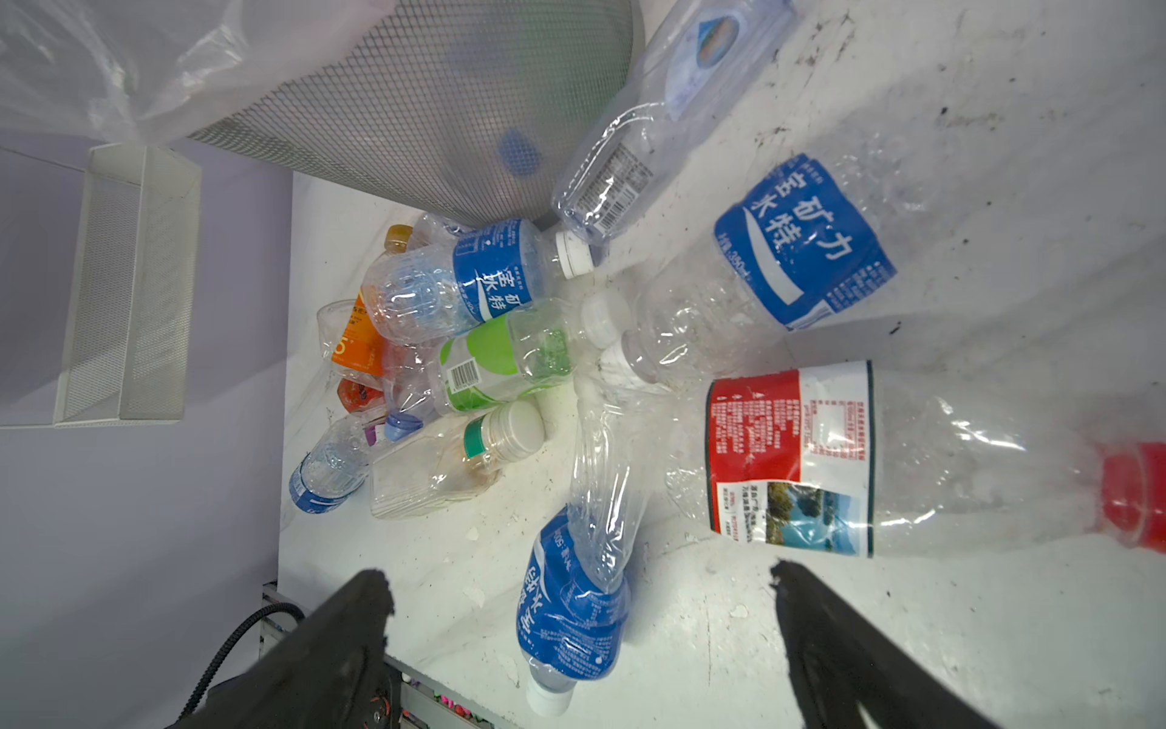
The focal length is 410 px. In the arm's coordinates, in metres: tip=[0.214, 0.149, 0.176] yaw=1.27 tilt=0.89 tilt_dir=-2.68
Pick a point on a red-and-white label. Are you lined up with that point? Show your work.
Red-and-white label: at (791, 434)
Spot straight below the gripper: (737, 500)
Offset right in the image ≈ 0.022 m
Offset up in the image ≈ 0.028 m
Image right, in the arm's axes = (cos(yaw), sin(yaw)) = (cos(1.27), sin(1.27)) = (0.296, 0.955)
Image up, in the arm's axes = (-sin(yaw), cos(yaw)) = (-0.955, 0.296)
Move = offset right × image right + offset up × image up = 0.022 × (0.296, 0.955) + 0.028 × (-0.955, 0.296) = (-0.020, 0.029) m
Target = tip + move = (0.214, 0.149) + (-0.020, 0.029) = (0.194, 0.178) m
Length of the move = √((-0.020)² + 0.029²) = 0.035 m
Lined up (within 0.02 m)? 0.035 ≥ 0.02, so no
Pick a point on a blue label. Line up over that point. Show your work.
Blue label: at (795, 239)
Spot straight below the gripper: (737, 500)
Offset right in the image ≈ 0.033 m
Offset up in the image ≈ 0.100 m
Image right, in the arm's axes = (cos(yaw), sin(yaw)) = (cos(1.27), sin(1.27)) = (0.296, 0.955)
Image up, in the arm's axes = (-sin(yaw), cos(yaw)) = (-0.955, 0.296)
Move = offset right × image right + offset up × image up = 0.033 × (0.296, 0.955) + 0.100 × (-0.955, 0.296) = (-0.086, 0.061) m
Target = tip + move = (0.214, 0.149) + (-0.086, 0.061) = (0.128, 0.210) m
Length of the move = √((-0.086)² + 0.061²) = 0.105 m
Lined up to begin with (within 0.02 m)? 0.105 ≥ 0.02, so no
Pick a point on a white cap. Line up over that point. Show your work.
White cap: at (577, 262)
Spot straight below the gripper: (737, 500)
Offset right in the image ≈ -0.109 m
Offset up in the image ≈ 0.133 m
Image right, in the arm's axes = (cos(yaw), sin(yaw)) = (cos(1.27), sin(1.27)) = (0.296, 0.955)
Image up, in the arm's axes = (-sin(yaw), cos(yaw)) = (-0.955, 0.296)
Move = offset right × image right + offset up × image up = -0.109 × (0.296, 0.955) + 0.133 × (-0.955, 0.296) = (-0.159, -0.065) m
Target = tip + move = (0.214, 0.149) + (-0.159, -0.065) = (0.055, 0.084) m
Length of the move = √((-0.159)² + (-0.065)²) = 0.172 m
Lined up to begin with (within 0.02 m)? 0.172 ≥ 0.02, so no
